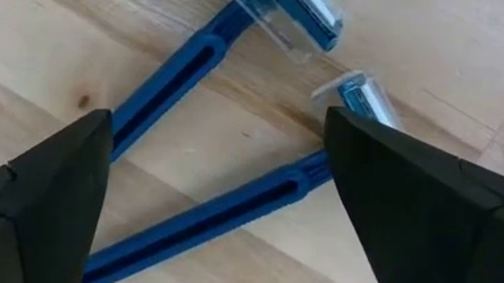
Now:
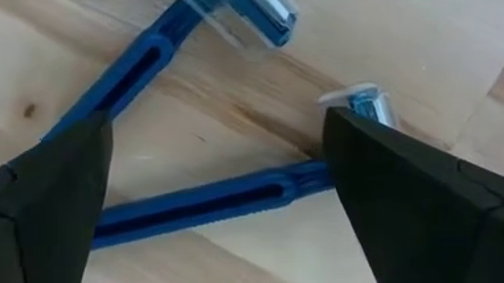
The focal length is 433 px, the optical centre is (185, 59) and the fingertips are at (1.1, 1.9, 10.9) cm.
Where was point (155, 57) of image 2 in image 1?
[208, 56]
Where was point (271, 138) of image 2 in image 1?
[311, 136]
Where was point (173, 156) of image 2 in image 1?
[218, 150]
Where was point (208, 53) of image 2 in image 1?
[256, 54]
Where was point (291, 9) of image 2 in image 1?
[338, 16]
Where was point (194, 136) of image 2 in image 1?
[239, 132]
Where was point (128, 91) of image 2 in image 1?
[181, 88]
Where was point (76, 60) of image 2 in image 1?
[130, 56]
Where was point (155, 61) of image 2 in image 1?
[208, 60]
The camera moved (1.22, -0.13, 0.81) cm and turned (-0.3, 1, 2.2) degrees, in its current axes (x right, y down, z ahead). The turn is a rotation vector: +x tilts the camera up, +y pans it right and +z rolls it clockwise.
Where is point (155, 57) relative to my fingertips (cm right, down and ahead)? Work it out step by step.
In image 1: (208, 56)
Lens distortion: small
Without the rotation = (208, 56) rotated by (0.3, -1, -2.2) degrees = (200, 53)
Disparity in x = 200 − 155 = 45 px
Pixels from centre = 200 − 185 = 15 px
Depth = (focal length × move right − pixels from centre × move ahead) ÷ disparity = (433 × 1.22 − 15 × 0.81) ÷ 45 = (528.26 − 12.15) ÷ 45 = 516.11 ÷ 45 = 11.5 cm
Right of the camera = (x − centre x) × depth ÷ focal length = (155 − 185) × 11.5 ÷ 433 = -0.8 cm
Down from the camera = (y − centre y) × depth ÷ focal length = (57 − 59) × 11.5 ÷ 433 = -0.1 cm
From the fingertips = (right, down, depth) − fingertips = (-0.8, -0.1, 11.5) − (1.1, 1.9, 10.9) = (-1.9, -2.0, 0.6) cm
Between the fingers? maybe
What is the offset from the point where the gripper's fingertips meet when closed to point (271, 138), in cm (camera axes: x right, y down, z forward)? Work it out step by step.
In image 1: (311, 136)
Lens distortion: small
Without the rotation = (311, 136) rotated by (0.3, -1, -2.2) degrees = (306, 129)
Disparity in x = 306 − 271 = 35 px
Pixels from centre = 306 − 185 = 121 px
Depth = (focal length × move right − pixels from centre × move ahead) ÷ disparity = (433 × 1.22 − 121 × 0.81) ÷ 35 = (528.26 − 98.01) ÷ 35 = 430.25 ÷ 35 = 12.3 cm
Right of the camera = (x − centre x) × depth ÷ focal length = (271 − 185) × 12.3 ÷ 433 = 2.4 cm
Down from the camera = (y − centre y) × depth ÷ focal length = (138 − 59) × 12.3 ÷ 433 = 2.2 cm
From the fingertips = (right, down, depth) − fingertips = (2.4, 2.2, 12.3) − (1.1, 1.9, 10.9) = (1.3, 0.3, 1.4) cm
Between the fingers? maybe
